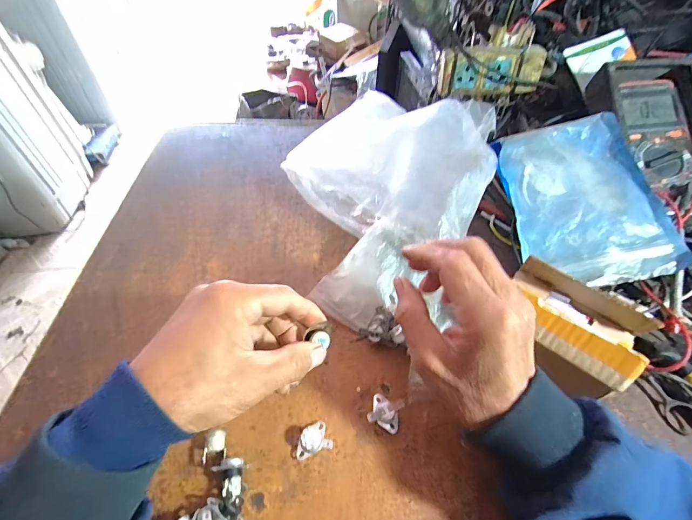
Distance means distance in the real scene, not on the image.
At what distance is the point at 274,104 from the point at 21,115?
1198 mm

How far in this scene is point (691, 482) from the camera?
202mm

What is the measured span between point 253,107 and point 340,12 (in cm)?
98.9

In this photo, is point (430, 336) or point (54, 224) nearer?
point (430, 336)

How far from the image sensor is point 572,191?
0.415m

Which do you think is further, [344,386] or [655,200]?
[655,200]

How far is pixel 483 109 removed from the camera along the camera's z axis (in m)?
0.478

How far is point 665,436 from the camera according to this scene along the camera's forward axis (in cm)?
30.2

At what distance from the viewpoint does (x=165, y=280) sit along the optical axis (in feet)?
1.231

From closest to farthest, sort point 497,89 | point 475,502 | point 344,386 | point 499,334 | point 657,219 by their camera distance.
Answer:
point 499,334 < point 475,502 < point 344,386 < point 657,219 < point 497,89

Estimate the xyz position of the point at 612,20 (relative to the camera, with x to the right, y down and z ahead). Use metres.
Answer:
(0.440, -0.394, 0.577)

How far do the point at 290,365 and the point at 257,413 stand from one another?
95 mm

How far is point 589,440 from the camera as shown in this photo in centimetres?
20.5

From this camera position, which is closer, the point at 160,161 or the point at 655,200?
the point at 655,200

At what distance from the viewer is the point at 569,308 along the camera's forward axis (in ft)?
1.039

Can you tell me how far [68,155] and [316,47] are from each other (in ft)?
4.996

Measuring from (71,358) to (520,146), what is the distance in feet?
1.745

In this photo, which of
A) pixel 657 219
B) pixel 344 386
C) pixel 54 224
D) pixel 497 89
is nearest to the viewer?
pixel 344 386

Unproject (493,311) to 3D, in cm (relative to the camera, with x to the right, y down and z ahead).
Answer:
(8.3, 2.9, 19.8)

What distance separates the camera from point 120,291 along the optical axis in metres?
0.363

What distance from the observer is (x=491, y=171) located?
1.331ft

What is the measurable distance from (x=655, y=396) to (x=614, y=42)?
0.503 metres

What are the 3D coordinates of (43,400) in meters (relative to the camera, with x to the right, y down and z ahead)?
(-0.255, 0.118, 0.295)
